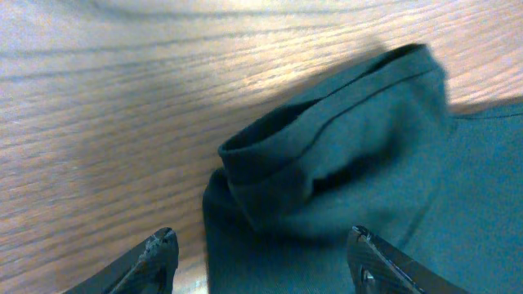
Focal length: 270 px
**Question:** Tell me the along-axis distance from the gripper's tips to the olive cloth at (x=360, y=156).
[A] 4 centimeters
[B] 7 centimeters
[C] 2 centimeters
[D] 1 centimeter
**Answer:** B

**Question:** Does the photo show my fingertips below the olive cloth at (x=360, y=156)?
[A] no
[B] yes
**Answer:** B

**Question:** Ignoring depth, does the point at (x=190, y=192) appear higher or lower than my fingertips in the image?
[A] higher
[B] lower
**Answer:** A

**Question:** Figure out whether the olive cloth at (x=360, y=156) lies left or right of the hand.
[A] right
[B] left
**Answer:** A

